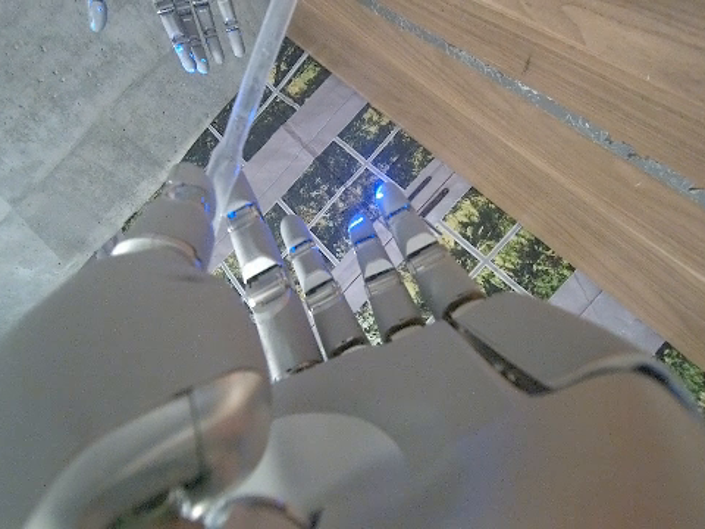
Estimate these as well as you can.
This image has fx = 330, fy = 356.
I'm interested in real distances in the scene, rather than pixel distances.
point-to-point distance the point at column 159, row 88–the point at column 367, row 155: 57.6 cm.
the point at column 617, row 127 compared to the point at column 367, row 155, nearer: The point at column 617, row 127.
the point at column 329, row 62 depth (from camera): 81.6 cm.
